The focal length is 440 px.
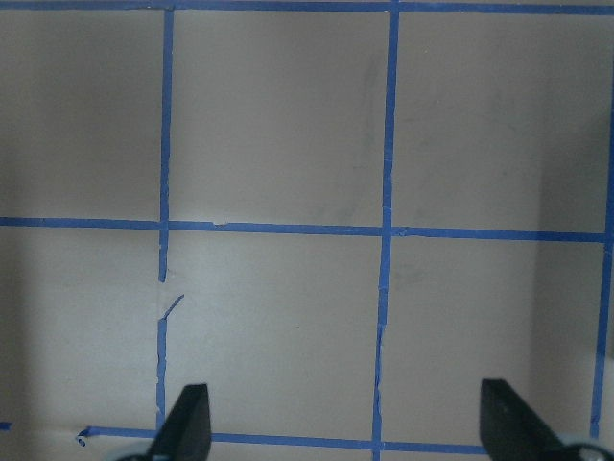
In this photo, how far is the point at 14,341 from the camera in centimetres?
50.9

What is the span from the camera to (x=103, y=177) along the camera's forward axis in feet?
1.622

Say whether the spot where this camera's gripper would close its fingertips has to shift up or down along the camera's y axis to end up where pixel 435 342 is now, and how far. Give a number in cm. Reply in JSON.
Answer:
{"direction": "down", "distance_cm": 6.7}

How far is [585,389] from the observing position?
488mm

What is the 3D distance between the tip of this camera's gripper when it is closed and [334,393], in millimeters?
362

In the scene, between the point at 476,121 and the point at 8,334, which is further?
the point at 8,334

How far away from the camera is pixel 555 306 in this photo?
484 mm

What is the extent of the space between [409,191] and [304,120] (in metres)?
0.138

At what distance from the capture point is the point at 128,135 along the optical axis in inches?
19.32

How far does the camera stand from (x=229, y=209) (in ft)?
1.611

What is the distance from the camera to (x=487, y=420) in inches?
5.49

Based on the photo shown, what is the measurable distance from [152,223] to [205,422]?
0.389 m

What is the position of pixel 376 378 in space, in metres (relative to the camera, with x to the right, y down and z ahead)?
(0.071, 0.169, 0.496)

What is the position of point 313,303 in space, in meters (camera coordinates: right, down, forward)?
(0.000, 0.084, 0.494)

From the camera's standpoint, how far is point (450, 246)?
1.590 feet

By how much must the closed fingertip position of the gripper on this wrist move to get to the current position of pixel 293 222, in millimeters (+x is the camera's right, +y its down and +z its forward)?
(-33, -66, 330)

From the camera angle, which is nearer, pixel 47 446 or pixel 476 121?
pixel 476 121

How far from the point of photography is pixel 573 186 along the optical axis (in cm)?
47.7

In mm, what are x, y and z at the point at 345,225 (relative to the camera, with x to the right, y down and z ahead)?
(36, -2, 487)

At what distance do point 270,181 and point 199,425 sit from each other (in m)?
0.372

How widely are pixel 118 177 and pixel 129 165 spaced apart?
0.018m

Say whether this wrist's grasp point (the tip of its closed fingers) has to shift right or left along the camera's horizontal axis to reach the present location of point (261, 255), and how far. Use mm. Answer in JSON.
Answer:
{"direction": "left", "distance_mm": 68}

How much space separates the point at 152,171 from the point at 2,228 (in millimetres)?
186

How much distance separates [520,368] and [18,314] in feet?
1.872
